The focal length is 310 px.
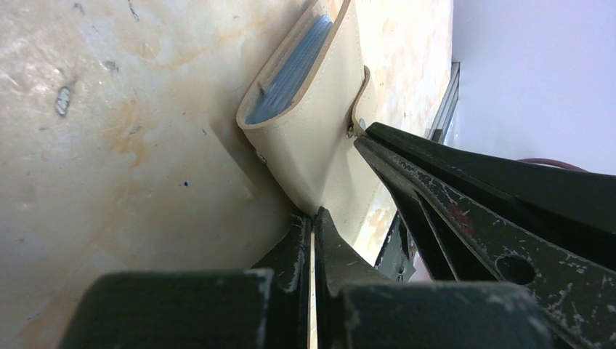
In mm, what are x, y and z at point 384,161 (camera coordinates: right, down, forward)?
(29, -5, 127)

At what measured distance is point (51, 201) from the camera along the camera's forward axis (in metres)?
0.06

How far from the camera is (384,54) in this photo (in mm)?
230

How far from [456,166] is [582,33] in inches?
22.16

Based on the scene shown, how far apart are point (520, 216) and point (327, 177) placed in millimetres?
71

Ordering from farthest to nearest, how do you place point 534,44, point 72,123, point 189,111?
point 534,44, point 189,111, point 72,123

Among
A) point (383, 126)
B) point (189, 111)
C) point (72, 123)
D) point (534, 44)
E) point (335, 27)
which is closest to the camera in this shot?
point (72, 123)

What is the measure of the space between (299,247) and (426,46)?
1.061 ft

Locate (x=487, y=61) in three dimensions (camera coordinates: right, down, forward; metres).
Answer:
(0.318, -0.207, 0.569)

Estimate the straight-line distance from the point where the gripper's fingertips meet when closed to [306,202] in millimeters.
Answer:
21

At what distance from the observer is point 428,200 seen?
111 mm

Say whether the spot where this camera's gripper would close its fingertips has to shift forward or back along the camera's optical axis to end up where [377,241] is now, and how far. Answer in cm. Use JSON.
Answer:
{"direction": "forward", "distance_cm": 12.4}

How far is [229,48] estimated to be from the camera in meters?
0.10

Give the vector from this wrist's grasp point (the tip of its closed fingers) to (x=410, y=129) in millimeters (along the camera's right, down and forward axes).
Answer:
(100, -66, 175)

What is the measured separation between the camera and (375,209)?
255 millimetres

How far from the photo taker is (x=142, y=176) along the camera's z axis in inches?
3.18

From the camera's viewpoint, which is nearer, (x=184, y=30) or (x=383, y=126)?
(x=184, y=30)

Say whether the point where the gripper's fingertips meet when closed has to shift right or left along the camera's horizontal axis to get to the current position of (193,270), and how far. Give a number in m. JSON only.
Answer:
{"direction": "left", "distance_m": 0.038}

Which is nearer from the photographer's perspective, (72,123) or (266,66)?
(72,123)

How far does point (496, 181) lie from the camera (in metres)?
0.10

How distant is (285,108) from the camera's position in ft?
0.35

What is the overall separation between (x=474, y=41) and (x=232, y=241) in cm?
60.5

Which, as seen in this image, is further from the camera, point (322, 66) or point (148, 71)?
point (322, 66)

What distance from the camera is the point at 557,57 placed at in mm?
513

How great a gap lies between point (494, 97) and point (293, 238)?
639mm

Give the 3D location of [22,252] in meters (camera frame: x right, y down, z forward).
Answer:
(-0.057, 0.015, 0.061)

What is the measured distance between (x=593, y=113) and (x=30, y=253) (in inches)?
28.97
